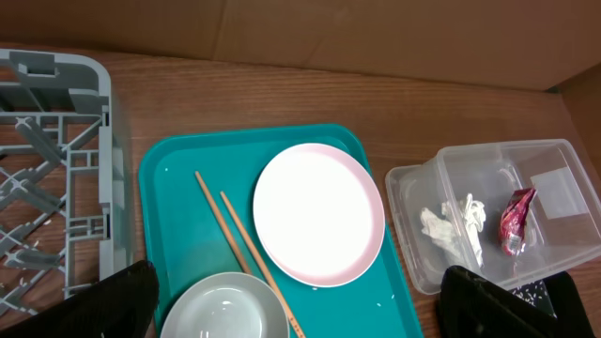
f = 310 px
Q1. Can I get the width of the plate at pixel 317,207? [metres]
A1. About 0.184 m

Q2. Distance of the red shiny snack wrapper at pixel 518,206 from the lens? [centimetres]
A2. About 52.2 cm

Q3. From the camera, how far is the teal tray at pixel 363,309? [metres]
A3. About 0.391 m

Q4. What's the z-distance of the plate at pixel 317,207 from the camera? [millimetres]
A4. About 410 mm

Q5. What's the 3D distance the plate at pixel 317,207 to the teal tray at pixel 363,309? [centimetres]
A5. About 14.2 cm

